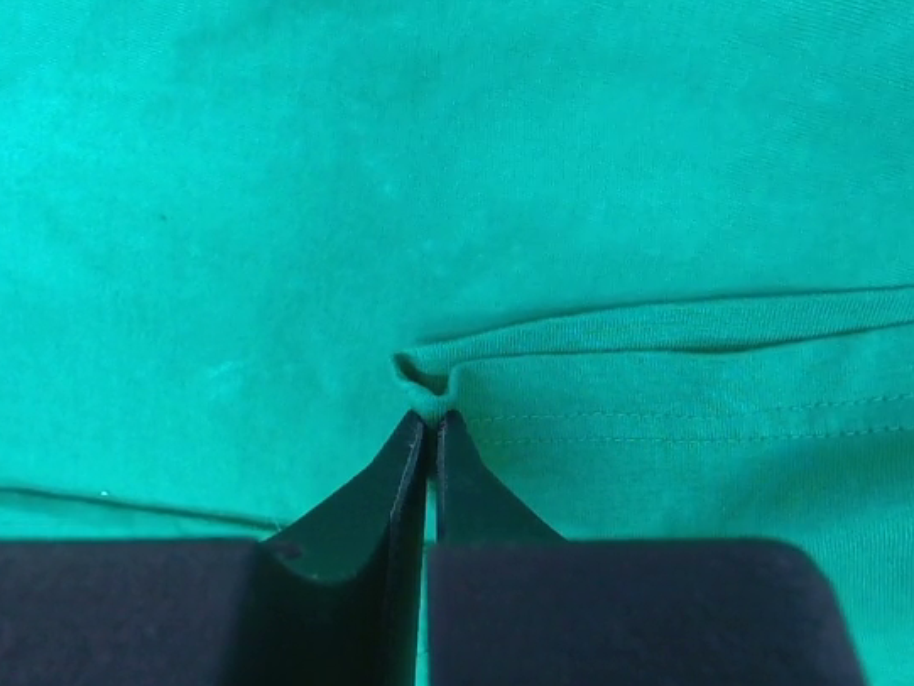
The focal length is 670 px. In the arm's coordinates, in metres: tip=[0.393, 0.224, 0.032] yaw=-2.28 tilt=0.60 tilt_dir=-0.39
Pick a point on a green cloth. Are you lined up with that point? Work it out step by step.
Green cloth: at (647, 191)
Where the gripper would land if lowered vertically: (443, 407)
Gap right in the picture ~ 0.044 m
Gap up in the picture ~ 0.051 m
Picture right, in the arm's axes = (cos(yaw), sin(yaw)) = (cos(-2.28), sin(-2.28)) = (-0.651, -0.759)
Picture up, in the arm's axes = (-sin(yaw), cos(yaw)) = (0.759, -0.651)
Move = gap right * picture right + gap up * picture up = 0.044 * (-0.651, -0.759) + 0.051 * (0.759, -0.651) = (0.010, -0.067) m
Goal = tip + move = (0.393, 0.224) + (0.010, -0.067) = (0.403, 0.157) m
Distance to move = sqrt(0.010**2 + (-0.067)**2) = 0.068 m
Lined up (within 0.02 m)? 0.068 >= 0.02, so no
